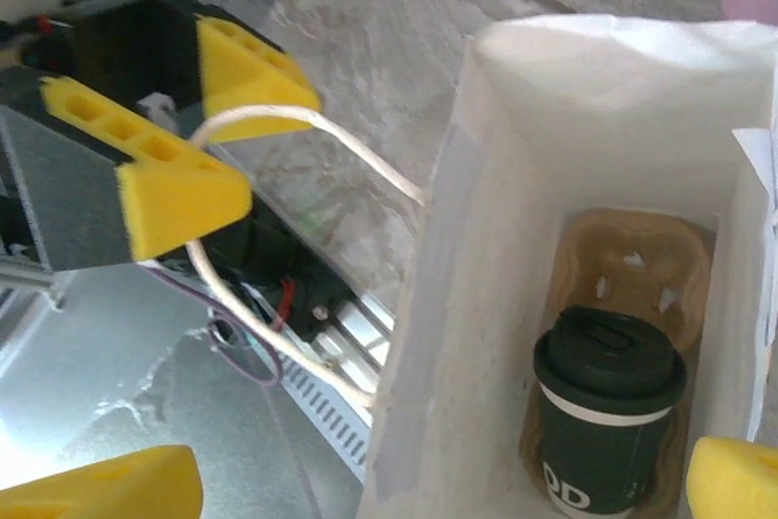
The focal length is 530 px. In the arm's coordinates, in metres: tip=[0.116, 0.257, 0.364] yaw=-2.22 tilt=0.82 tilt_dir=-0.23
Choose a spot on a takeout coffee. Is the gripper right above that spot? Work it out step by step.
Takeout coffee: at (609, 415)
Going straight down, the gripper lands at: (609, 433)
Error right in the picture: about 0.002 m
Error up in the picture: about 0.009 m
Picture right, in the arm's axes = (cos(yaw), sin(yaw)) = (cos(-2.22), sin(-2.22)) = (-0.605, -0.797)
Picture up, in the arm's axes = (-sin(yaw), cos(yaw)) = (0.797, -0.605)
Move = error right * picture right + error up * picture up = 0.002 * (-0.605, -0.797) + 0.009 * (0.797, -0.605) = (0.006, -0.007) m
Goal = tip + move = (0.116, 0.257) + (0.006, -0.007) = (0.122, 0.250) m
Distance to move = sqrt(0.006^2 + (-0.007)^2) = 0.009 m
Lined up (within 0.02 m)? 0.009 < 0.02, so yes
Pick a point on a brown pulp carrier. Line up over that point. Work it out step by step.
Brown pulp carrier: at (635, 257)
Going straight down, the gripper lands at: (609, 433)
Error right in the picture: about 0.021 m
Error up in the picture: about 0.128 m
Picture right, in the arm's axes = (cos(yaw), sin(yaw)) = (cos(-2.22), sin(-2.22)) = (-0.605, -0.797)
Picture up, in the arm's axes = (-sin(yaw), cos(yaw)) = (0.797, -0.605)
Move = error right * picture right + error up * picture up = 0.021 * (-0.605, -0.797) + 0.128 * (0.797, -0.605) = (0.089, -0.094) m
Goal = tip + move = (0.116, 0.257) + (0.089, -0.094) = (0.205, 0.163) m
Distance to move = sqrt(0.089^2 + (-0.094)^2) = 0.129 m
Already lined up (within 0.02 m)? 0.129 >= 0.02, so no
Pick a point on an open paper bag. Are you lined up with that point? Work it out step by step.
Open paper bag: at (466, 348)
Going straight down, the gripper lands at: (609, 433)
Error right in the picture: about -0.057 m
Error up in the picture: about 0.043 m
Picture right, in the arm's axes = (cos(yaw), sin(yaw)) = (cos(-2.22), sin(-2.22)) = (-0.605, -0.797)
Picture up, in the arm's axes = (-sin(yaw), cos(yaw)) = (0.797, -0.605)
Move = error right * picture right + error up * picture up = -0.057 * (-0.605, -0.797) + 0.043 * (0.797, -0.605) = (0.069, 0.019) m
Goal = tip + move = (0.116, 0.257) + (0.069, 0.019) = (0.185, 0.276) m
Distance to move = sqrt(0.069^2 + 0.019^2) = 0.072 m
Lined up (within 0.02 m)? 0.072 >= 0.02, so no
